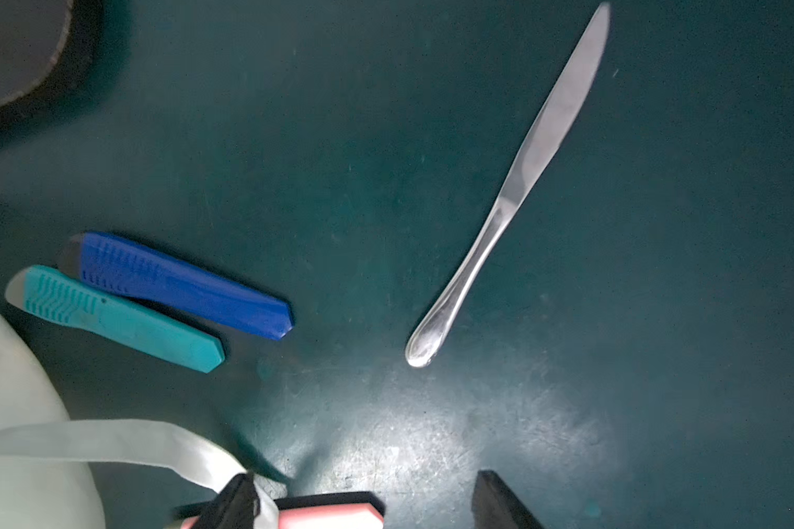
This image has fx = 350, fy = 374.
Q1. If the picture were mirrored top-to-bottom, would the steel table knife at (514, 183) then sit nearer the top edge than the pink art knife at (323, 525)?
A1. No

Q2. Rotate this picture by 180°. Which side is the pink art knife at (323, 525) on relative to the steel table knife at (514, 183), left or right?
A2. Right

Q3. Is nudging the steel table knife at (514, 183) to the left in the camera frame the way to close the gap between it and the gripper?
A3. Yes

